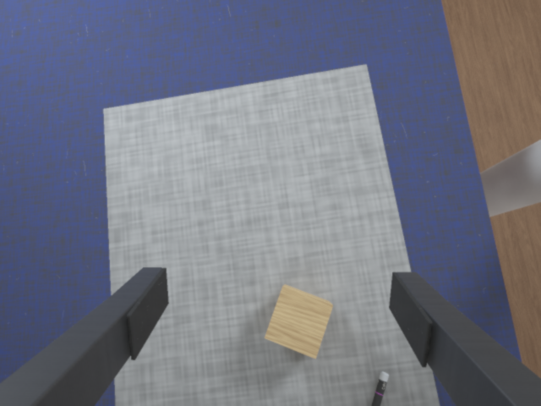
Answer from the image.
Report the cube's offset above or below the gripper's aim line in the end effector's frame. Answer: down by 0.155 metres
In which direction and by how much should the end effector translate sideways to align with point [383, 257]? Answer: right by 0.132 metres
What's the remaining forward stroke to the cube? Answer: 0.219 metres
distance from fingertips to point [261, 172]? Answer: 0.355 metres
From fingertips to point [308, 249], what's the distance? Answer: 0.326 metres
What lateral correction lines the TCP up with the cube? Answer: right by 0.023 metres
